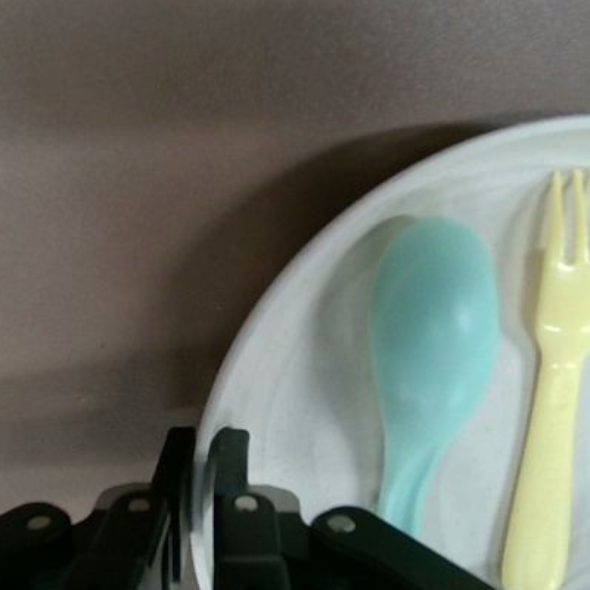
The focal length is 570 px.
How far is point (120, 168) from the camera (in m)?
0.141
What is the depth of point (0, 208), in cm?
13.8
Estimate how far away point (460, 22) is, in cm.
14.5
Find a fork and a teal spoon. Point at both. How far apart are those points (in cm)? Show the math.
Fork: pixel (586, 286), depth ≈ 16.0 cm
Teal spoon: pixel (435, 309), depth ≈ 14.3 cm
Gap across the image ≈ 4.9 cm
Depth gap = 16.0 - 14.3 = 1.7 cm
Straight-line distance = sqrt(gap across the image^2 + depth gap^2) = sqrt(4.9^2 + 1.7^2) = 5.2 cm
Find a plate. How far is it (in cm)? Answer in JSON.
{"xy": [294, 379], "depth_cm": 16.6}
